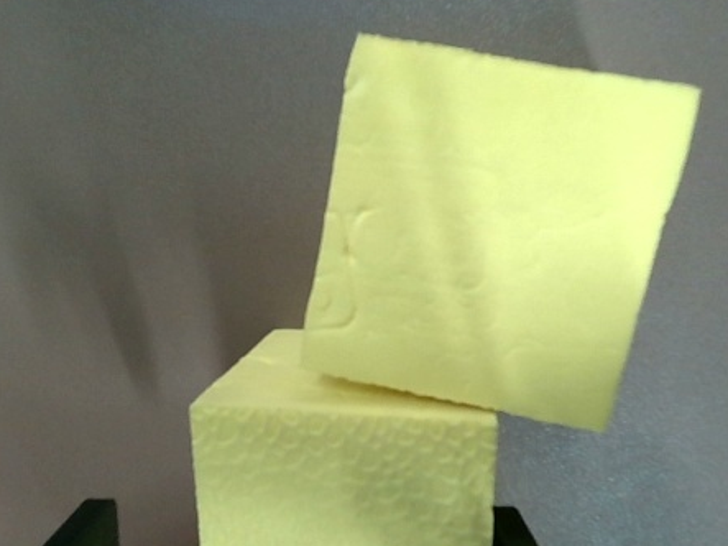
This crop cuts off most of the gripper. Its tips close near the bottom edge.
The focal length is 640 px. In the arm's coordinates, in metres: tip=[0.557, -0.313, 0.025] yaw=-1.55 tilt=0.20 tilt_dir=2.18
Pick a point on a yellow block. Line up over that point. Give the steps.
Yellow block: at (345, 536)
Spot straight below the gripper: (302, 539)
Offset right in the image ~ 0.017 m
Offset up in the image ~ 0.023 m
Image right, in the arm's axes = (cos(yaw), sin(yaw)) = (cos(-1.55), sin(-1.55)) = (0.021, -1.000)
Image up, in the arm's axes = (-sin(yaw), cos(yaw)) = (1.000, 0.021)
Move = offset right * image right + offset up * image up = 0.017 * (0.021, -1.000) + 0.023 * (1.000, 0.021) = (0.023, -0.017) m
Goal = tip + move = (0.557, -0.313) + (0.023, -0.017) = (0.580, -0.330) m
Distance to move = sqrt(0.023**2 + (-0.017)**2) = 0.029 m
Lined up before moving (within 0.02 m)? 0.029 >= 0.02, so no
